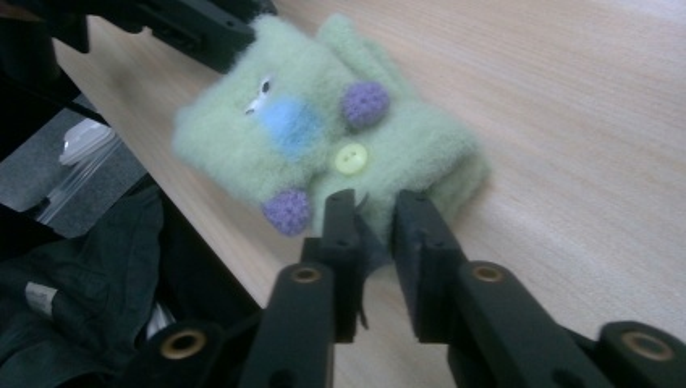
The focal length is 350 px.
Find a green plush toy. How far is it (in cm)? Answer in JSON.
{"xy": [313, 125], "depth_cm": 12.5}
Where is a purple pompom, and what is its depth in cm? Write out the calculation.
Pixel: (364, 101)
Edges: (353, 86), (377, 122)
Size in the image = √((377 - 353)² + (122 - 86)²) = 43 px
Real size ≈ 1.4 cm
Distance from the camera = focal length · real size / size in the image = 350 · 1.4 / 43 = 11.4 cm
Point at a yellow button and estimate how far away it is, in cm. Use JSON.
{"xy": [351, 157], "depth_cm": 11.3}
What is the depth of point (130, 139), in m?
0.216
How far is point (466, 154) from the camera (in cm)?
9.6
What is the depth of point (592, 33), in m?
0.144
